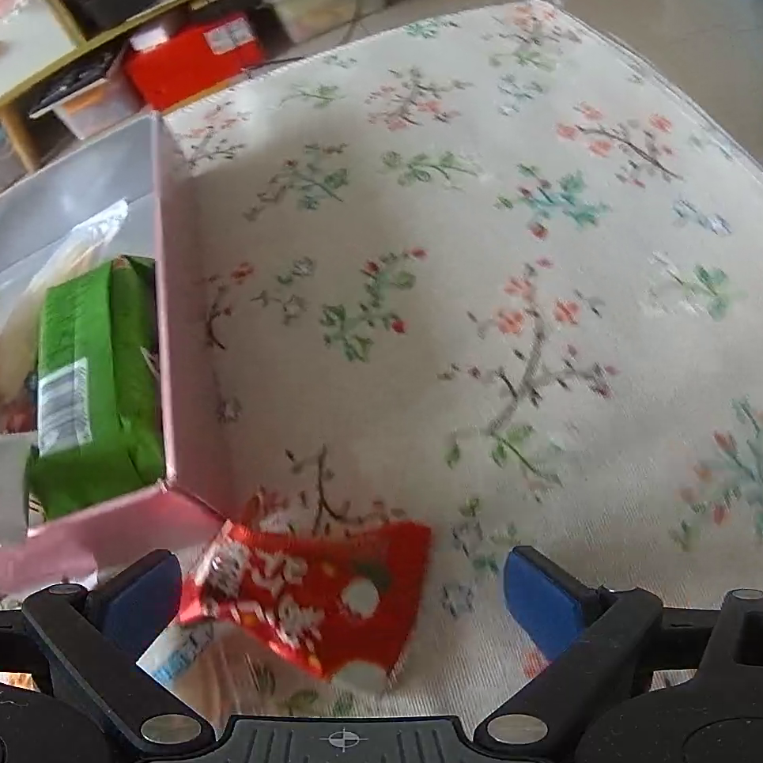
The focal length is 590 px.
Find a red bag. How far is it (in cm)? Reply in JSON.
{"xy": [334, 606], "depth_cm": 15.0}
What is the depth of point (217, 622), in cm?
16.6
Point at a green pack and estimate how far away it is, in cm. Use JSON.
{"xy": [100, 441], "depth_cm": 16.7}
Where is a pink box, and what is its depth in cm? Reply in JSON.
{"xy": [136, 163], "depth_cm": 26.5}
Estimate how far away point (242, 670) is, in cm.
15.9
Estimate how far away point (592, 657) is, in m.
0.070
